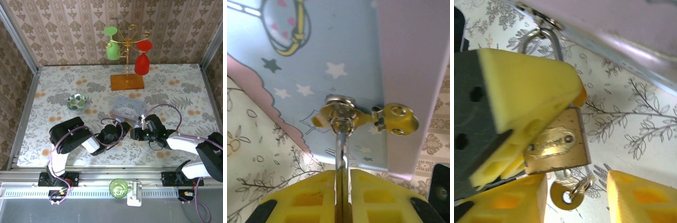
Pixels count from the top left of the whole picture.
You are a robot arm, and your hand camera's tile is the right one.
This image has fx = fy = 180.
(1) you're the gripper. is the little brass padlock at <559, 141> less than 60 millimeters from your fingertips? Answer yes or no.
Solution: Yes.
